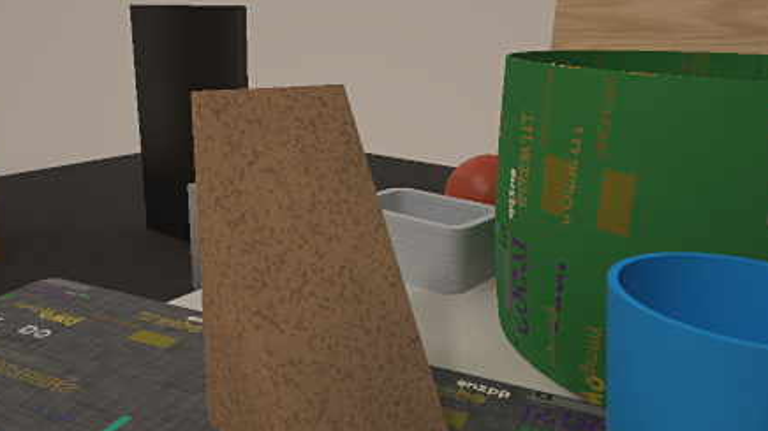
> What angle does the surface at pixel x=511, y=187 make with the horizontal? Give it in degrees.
approximately 88 deg
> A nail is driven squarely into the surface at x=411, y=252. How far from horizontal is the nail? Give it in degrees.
approximately 0 deg
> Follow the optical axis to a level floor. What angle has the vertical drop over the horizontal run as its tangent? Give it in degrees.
approximately 16 deg
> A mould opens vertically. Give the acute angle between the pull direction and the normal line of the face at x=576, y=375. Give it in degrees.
approximately 80 deg
